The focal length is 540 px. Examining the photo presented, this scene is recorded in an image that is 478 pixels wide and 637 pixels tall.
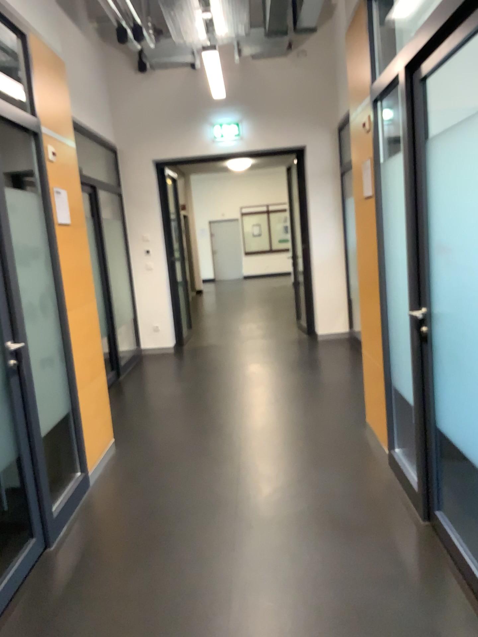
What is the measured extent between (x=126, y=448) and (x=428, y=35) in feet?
10.2

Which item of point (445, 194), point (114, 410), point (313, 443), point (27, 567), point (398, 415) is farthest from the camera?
point (114, 410)

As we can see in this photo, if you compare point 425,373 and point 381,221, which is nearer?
point 425,373

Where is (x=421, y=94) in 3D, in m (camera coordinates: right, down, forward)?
(0.76, -0.93, 2.24)

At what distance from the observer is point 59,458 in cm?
315

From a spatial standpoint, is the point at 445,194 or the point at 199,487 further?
the point at 199,487

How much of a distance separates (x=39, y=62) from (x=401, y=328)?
250 cm

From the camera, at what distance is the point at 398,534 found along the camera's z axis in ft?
8.03

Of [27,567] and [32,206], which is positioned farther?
[32,206]

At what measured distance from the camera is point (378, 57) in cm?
283

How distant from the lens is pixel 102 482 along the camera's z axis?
3.29 metres

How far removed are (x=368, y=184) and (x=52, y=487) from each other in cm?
249

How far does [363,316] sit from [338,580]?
168 centimetres

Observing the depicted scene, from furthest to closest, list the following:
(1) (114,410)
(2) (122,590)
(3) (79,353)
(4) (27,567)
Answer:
(1) (114,410), (3) (79,353), (4) (27,567), (2) (122,590)

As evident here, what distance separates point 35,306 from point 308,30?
3.24m

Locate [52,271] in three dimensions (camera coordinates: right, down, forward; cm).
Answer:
(-106, -26, 303)

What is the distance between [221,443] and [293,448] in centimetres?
52

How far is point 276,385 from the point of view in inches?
196

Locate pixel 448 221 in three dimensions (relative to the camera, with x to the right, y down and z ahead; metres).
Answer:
(0.81, -0.37, 2.08)

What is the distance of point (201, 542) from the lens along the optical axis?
8.29 ft

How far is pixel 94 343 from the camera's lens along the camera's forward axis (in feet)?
11.8

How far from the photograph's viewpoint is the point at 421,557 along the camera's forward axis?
227 centimetres

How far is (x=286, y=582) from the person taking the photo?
2.19 m
